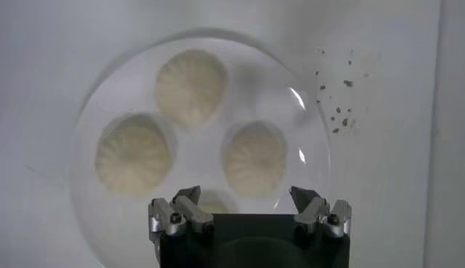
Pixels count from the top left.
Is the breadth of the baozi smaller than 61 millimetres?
no

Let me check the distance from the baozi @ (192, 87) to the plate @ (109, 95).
Looks like 95 millimetres.

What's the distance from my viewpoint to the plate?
Maybe 272 millimetres.

